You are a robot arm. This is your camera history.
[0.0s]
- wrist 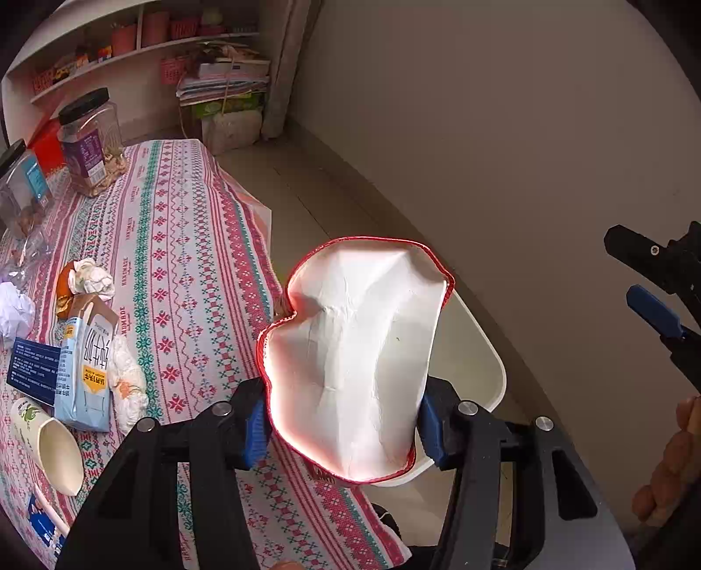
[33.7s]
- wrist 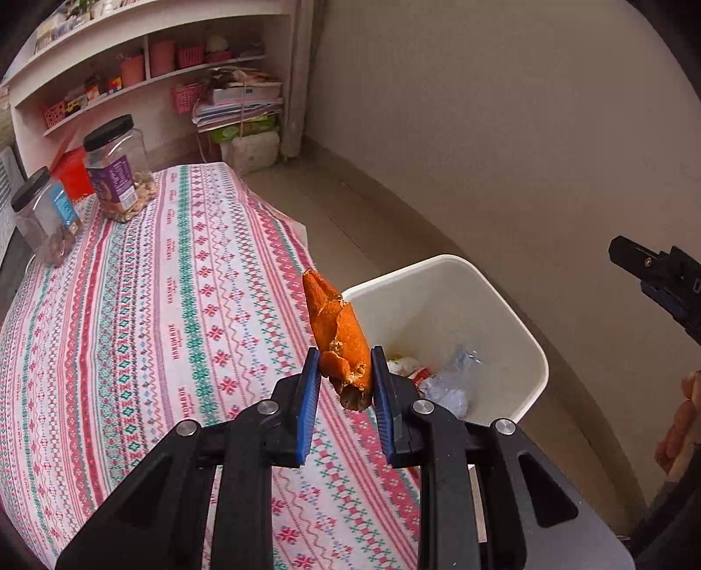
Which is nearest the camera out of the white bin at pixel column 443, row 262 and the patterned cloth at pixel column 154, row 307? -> the patterned cloth
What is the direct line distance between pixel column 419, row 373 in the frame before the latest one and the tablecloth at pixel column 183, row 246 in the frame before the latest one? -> 0.299 m
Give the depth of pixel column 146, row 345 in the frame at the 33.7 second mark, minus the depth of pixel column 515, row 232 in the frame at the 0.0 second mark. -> -0.234 m
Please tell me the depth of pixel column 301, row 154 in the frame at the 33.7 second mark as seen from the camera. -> 1.027 m
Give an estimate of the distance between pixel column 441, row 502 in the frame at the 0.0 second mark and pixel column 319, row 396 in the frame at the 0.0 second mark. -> 0.554 m
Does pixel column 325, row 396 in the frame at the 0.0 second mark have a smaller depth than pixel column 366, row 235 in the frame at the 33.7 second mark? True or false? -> true
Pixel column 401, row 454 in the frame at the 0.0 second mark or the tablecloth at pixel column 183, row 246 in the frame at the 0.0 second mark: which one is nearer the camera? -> pixel column 401, row 454 in the frame at the 0.0 second mark
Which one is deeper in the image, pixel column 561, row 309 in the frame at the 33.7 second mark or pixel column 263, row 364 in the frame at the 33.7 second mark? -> pixel column 561, row 309 in the frame at the 33.7 second mark
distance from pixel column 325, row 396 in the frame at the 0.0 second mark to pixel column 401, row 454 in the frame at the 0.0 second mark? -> 0.034 m
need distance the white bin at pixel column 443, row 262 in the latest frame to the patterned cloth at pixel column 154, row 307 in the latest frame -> 0.376 m
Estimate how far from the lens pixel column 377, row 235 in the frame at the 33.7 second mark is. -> 0.777 m
